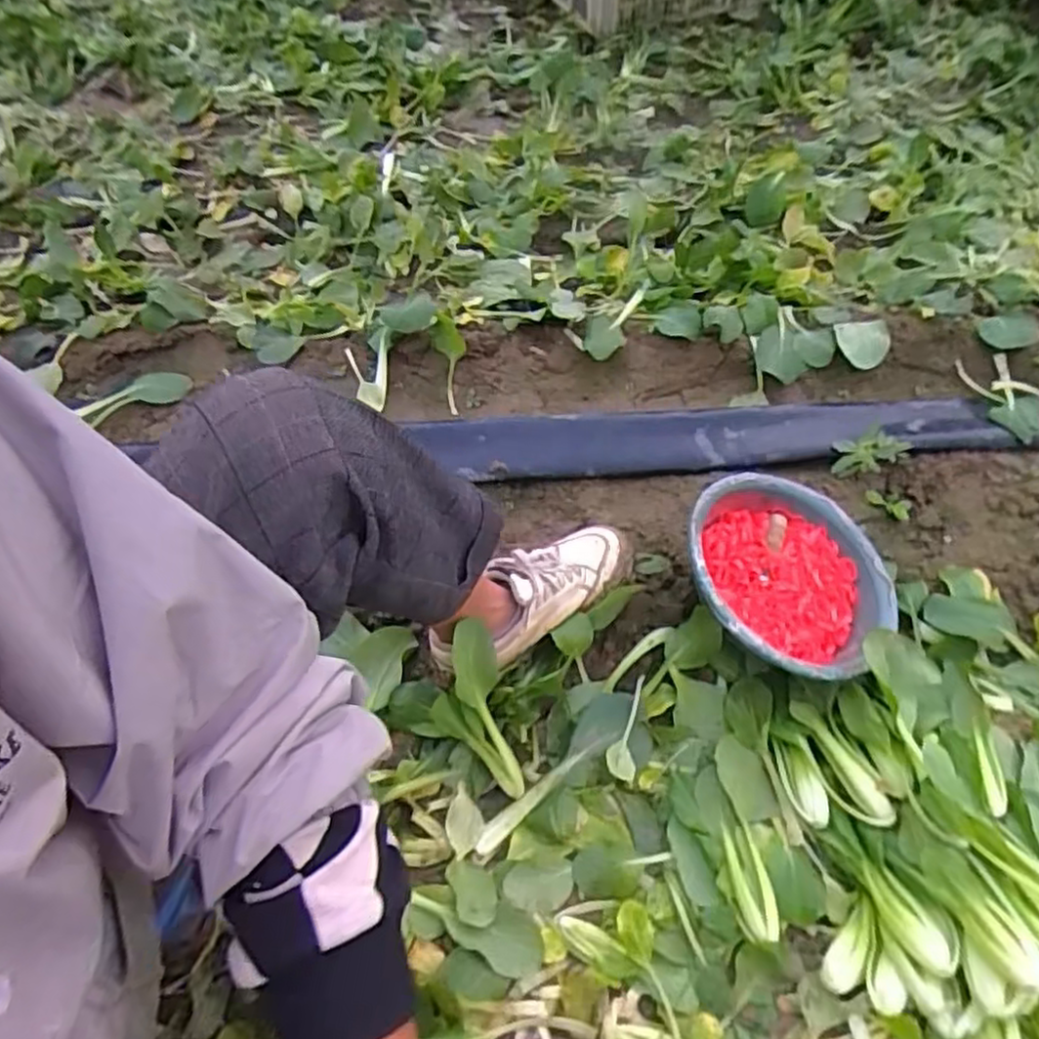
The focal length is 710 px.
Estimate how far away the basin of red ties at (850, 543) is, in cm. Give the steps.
Endpoints: (694, 576), (892, 577)
Physical size ~ 21.1 cm
Size in the image = sqrt((892 - 694)**2 + (577 - 576)**2) = 198 px
Distance from the camera = focal length * physical size / size in the image = 710 * 21.1 / 198 = 75.7 cm
